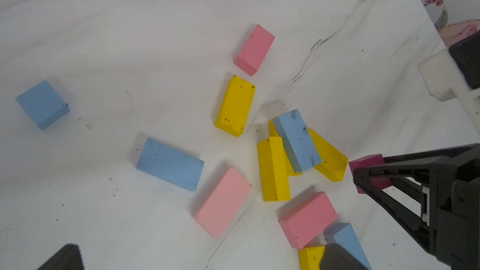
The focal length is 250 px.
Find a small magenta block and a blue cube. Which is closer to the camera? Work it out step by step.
Small magenta block: at (254, 50), depth ≈ 31.0 cm
Blue cube: at (289, 125), depth ≈ 27.2 cm
Compare the depths: 27.2 < 31.0
Closer to the camera: blue cube
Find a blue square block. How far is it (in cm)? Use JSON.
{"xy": [42, 103], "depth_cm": 22.3}
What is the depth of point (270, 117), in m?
0.304
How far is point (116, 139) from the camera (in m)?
0.245
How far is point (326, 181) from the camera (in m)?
0.300
